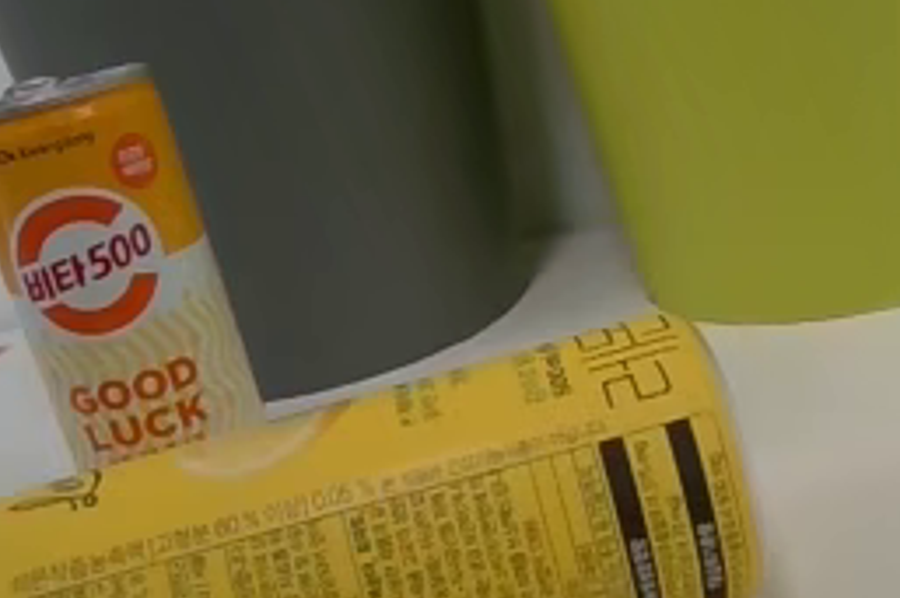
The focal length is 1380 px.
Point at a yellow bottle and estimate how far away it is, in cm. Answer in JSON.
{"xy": [506, 519], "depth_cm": 25.8}
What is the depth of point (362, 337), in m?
0.499
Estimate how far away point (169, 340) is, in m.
0.347
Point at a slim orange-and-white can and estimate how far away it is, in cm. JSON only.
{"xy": [92, 218], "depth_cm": 33.2}
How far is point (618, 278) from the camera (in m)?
0.552
